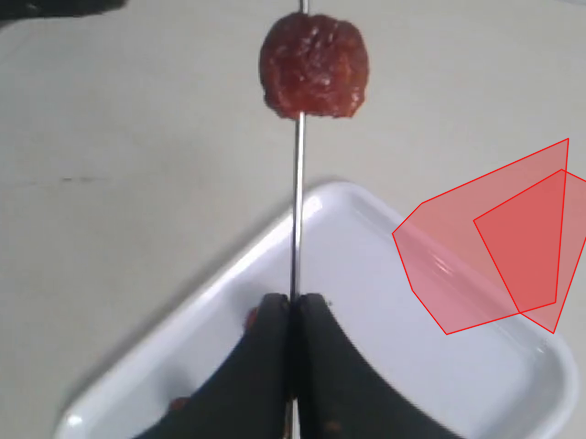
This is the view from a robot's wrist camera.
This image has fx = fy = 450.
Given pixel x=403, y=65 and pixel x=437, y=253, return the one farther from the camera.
Pixel x=403, y=65.

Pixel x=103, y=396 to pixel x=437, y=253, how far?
23.1 cm.

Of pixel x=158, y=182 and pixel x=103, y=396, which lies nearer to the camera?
Pixel x=103, y=396.

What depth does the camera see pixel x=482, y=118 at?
31.1 cm.

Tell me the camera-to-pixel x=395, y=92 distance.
35.5 cm.

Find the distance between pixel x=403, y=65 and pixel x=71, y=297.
32.7 cm.

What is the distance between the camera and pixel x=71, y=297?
36.7 cm.

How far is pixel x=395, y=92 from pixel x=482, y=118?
7.2 cm.

